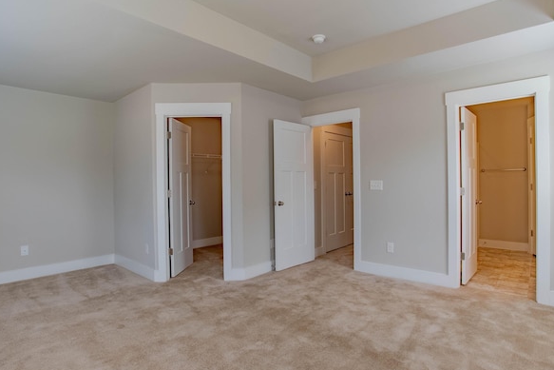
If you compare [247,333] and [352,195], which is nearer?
[247,333]

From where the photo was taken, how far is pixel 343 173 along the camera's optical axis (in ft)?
18.3

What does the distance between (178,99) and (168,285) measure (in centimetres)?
211

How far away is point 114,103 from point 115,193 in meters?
1.28

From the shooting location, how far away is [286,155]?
13.9 feet

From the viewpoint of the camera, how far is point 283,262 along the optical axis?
4170 millimetres

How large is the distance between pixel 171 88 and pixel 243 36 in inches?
48.8

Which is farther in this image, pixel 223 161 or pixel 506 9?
pixel 223 161

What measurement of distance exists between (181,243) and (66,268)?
1.58m

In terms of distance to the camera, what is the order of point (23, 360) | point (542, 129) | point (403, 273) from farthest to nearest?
point (403, 273)
point (542, 129)
point (23, 360)

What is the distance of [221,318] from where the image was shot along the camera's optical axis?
274 centimetres

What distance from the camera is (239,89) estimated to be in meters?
3.81

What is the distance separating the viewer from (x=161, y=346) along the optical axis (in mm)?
2289

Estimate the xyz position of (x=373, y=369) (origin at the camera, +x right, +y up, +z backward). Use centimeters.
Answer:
(58, -111, -195)

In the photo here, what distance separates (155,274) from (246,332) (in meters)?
1.79

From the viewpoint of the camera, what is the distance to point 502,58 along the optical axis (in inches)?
120

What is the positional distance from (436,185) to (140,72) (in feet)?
11.0

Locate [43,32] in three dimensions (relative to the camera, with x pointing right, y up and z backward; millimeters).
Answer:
(-1767, 1151, -2505)

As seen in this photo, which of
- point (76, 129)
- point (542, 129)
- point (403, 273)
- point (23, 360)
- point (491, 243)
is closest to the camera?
point (23, 360)

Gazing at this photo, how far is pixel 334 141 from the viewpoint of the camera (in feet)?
17.6

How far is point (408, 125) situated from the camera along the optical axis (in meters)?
3.69

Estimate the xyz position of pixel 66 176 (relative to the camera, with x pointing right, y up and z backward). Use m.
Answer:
(-2.78, 0.11, -4.37)

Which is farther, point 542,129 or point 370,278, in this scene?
point 370,278
